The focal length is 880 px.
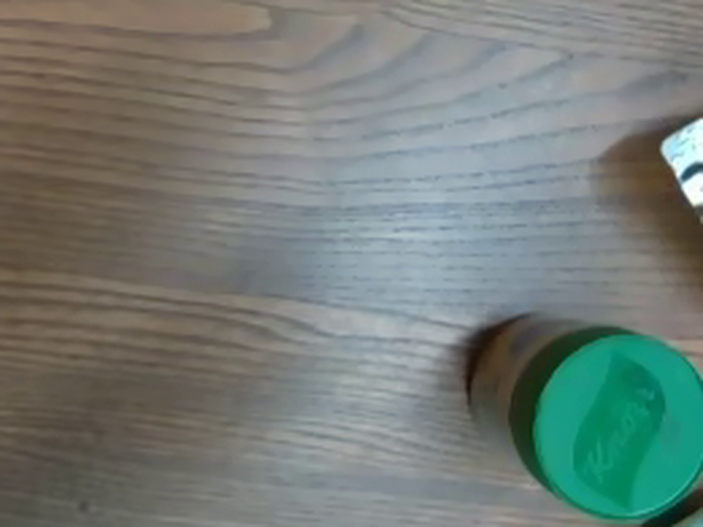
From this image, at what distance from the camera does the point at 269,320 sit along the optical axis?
374 mm

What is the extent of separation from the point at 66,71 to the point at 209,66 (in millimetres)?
59

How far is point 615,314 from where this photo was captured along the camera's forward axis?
15.46 inches

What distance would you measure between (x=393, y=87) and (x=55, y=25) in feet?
0.472

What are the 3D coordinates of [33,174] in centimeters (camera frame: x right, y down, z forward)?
(-13.2, -3.7, 36.0)

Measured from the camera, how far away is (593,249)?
0.391 m

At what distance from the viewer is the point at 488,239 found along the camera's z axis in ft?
1.262

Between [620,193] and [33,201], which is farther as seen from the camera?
[620,193]

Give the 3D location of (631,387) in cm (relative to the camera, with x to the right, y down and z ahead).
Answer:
(9.6, 4.3, 30.6)

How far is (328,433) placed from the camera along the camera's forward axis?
0.378 meters

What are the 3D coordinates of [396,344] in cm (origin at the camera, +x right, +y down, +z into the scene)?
(1.9, 3.5, 38.1)

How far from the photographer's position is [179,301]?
0.369 metres

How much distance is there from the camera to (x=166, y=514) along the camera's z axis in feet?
1.215

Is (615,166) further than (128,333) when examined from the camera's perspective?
Yes

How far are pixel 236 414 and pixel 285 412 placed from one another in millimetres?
21

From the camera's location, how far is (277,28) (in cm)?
37.1

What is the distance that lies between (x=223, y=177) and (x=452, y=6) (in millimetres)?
123

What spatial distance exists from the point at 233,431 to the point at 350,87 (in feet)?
0.507

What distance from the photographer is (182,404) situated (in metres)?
0.370

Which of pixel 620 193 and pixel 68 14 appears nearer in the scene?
pixel 68 14

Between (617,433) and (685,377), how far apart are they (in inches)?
1.22
